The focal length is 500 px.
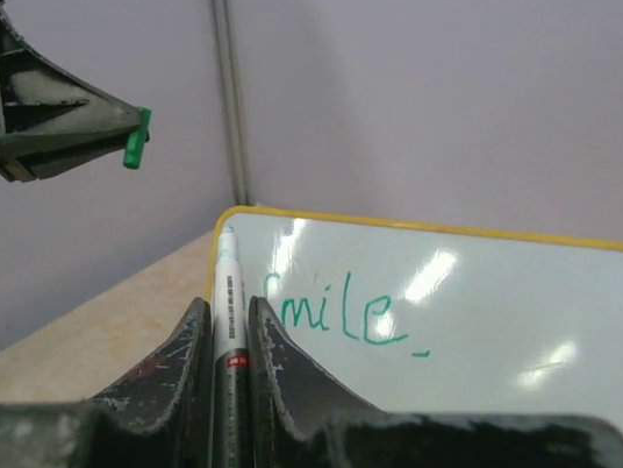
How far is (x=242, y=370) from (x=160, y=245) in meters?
0.844

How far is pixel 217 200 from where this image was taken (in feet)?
3.335

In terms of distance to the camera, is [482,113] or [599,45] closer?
[599,45]

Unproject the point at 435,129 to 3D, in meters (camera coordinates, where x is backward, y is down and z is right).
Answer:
(-0.760, -0.151, 0.177)

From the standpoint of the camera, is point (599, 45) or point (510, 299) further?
point (599, 45)

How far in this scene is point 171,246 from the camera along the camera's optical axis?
0.942 m

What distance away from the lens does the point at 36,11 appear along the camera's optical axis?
644mm

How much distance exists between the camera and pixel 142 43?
2.584 ft

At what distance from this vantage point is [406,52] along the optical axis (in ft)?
2.415

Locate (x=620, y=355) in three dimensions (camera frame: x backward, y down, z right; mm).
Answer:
(-385, 87, 219)

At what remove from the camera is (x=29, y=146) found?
10.93 inches

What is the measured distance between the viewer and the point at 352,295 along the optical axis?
43.6cm

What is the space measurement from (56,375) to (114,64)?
0.473m

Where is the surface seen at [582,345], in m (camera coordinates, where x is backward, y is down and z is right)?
(-0.392, 0.081, 0.197)

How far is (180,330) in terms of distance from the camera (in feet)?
0.371

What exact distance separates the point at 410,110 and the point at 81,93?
56.5cm

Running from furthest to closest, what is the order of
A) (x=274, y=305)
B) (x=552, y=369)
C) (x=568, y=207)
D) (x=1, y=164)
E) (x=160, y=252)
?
(x=160, y=252), (x=568, y=207), (x=274, y=305), (x=552, y=369), (x=1, y=164)

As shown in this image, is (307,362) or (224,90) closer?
(307,362)

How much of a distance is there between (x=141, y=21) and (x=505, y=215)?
2.061 feet

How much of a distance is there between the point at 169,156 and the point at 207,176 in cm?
10.6

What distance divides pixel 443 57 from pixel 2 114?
590 millimetres

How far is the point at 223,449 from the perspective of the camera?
11.0cm

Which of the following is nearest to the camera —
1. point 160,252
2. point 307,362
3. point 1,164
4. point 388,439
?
point 388,439
